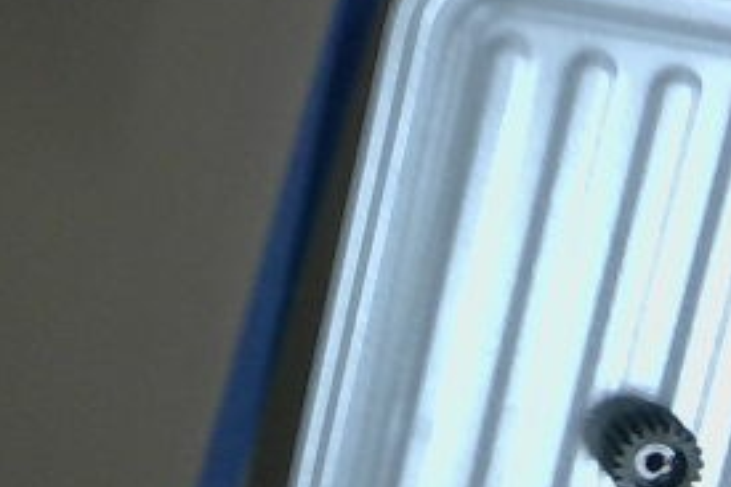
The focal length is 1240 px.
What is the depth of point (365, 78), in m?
0.282
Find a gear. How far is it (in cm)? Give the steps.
Location: (652, 456)
Edges: (612, 477), (674, 415)
Apparent size = √((674 - 612)² + (477 - 415)²) = 88 px
Actual size ≈ 2.1 cm
Distance = focal length · actual size / apparent size = 1240 · 2.1 / 88 = 29.6 cm
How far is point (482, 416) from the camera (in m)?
0.293
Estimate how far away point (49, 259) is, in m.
0.285
